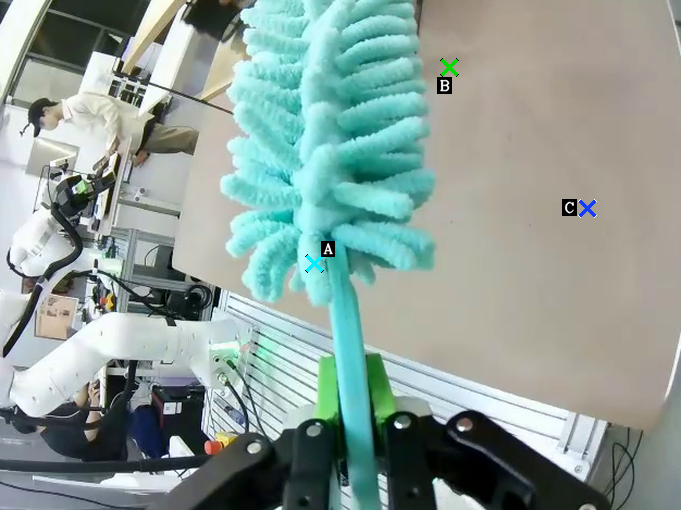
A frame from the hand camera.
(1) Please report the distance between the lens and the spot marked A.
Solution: roughly 143 millimeters
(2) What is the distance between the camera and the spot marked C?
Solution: roughly 348 millimeters
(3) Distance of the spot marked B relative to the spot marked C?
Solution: roughly 283 millimeters
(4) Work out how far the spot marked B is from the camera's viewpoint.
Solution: roughly 499 millimeters
